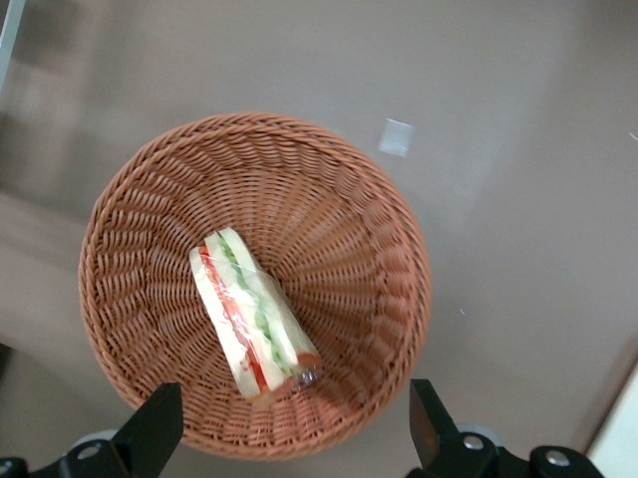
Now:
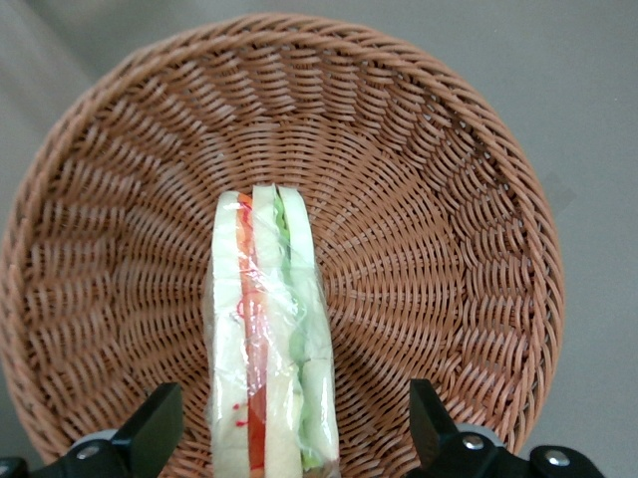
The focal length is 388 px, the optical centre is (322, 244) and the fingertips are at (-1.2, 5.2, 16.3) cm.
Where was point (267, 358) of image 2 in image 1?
[246, 332]
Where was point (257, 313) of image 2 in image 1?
[234, 313]
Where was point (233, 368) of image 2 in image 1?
[233, 344]
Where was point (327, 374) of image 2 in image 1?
[282, 325]
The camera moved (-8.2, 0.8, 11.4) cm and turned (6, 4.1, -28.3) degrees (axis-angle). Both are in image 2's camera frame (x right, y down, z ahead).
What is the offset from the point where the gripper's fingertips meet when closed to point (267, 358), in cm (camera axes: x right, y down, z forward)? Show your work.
Match in image 1: (246, 332)
Lens distortion: small
Without the rotation = (246, 332) rotated by (-6, -4.1, 28.3) degrees = (171, 320)
Shift in x = 171 − 267 = -96 px
Pixels from centre = 171 − 322 = -151 px
Depth = (focal length × move right − pixels from centre × move ahead) ÷ shift = (388 × (-8.2) − (-151) × 11.4) ÷ (-96) = (-3181.6 − (-1721.4)) ÷ (-96) = -1460.2 ÷ (-96) = 15.2 cm
Right of the camera = (x − centre x) × depth ÷ focal length = (267 − 322) × 15.2 ÷ 388 = -2.2 cm
Down from the camera = (y − centre y) × depth ÷ focal length = (358 − 244) × 15.2 ÷ 388 = 4.5 cm
From the fingertips = (right, down, depth) − fingertips = (-2.2, 4.5, 15.2) − (-1.2, 5.2, 16.3) = (-1.0, -0.7, -1.1) cm
Is that point where the fingertips would close? yes
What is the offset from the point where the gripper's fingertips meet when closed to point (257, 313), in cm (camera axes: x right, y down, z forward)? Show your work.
Match in image 1: (234, 313)
Lens distortion: small
Without the rotation = (234, 313) rotated by (-6, -4.1, 28.3) degrees = (170, 297)
Shift in x = 170 − 257 = -87 px
Pixels from centre = 170 − 322 = -152 px
Depth = (focal length × move right − pixels from centre × move ahead) ÷ shift = (388 × (-8.2) − (-152) × 11.4) ÷ (-87) = (-3181.6 − (-1732.8)) ÷ (-87) = -1448.8 ÷ (-87) = 16.7 cm
Right of the camera = (x − centre x) × depth ÷ focal length = (257 − 322) × 16.7 ÷ 388 = -2.8 cm
Down from the camera = (y − centre y) × depth ÷ focal length = (313 − 244) × 16.7 ÷ 388 = 3.0 cm
From the fingertips = (right, down, depth) − fingertips = (-2.8, 3.0, 16.7) − (-1.2, 5.2, 16.3) = (-1.6, -2.2, 0.4) cm
Is that point where the fingertips would close? no
